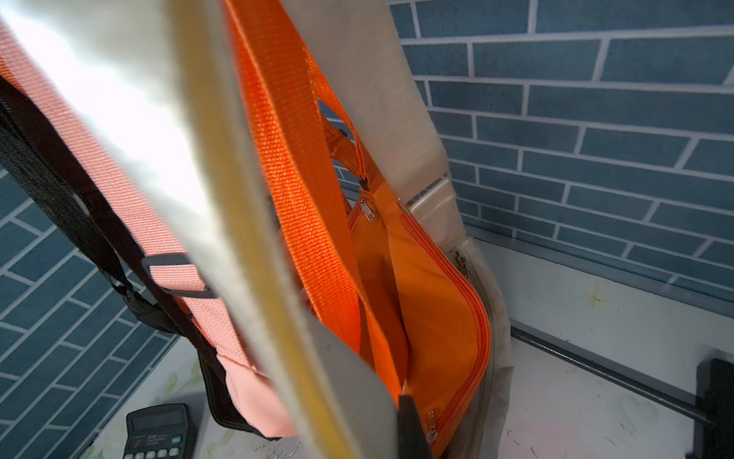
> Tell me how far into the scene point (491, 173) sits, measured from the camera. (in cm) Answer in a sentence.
That's 42.9 centimetres.
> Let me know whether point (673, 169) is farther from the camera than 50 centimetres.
No
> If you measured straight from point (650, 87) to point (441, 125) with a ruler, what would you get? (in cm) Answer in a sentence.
The distance is about 22.6 centimetres.
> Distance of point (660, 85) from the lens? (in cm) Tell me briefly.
Roughly 24.3 centimetres from the viewpoint.
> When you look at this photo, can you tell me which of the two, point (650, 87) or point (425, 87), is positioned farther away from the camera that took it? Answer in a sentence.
Point (425, 87) is farther.
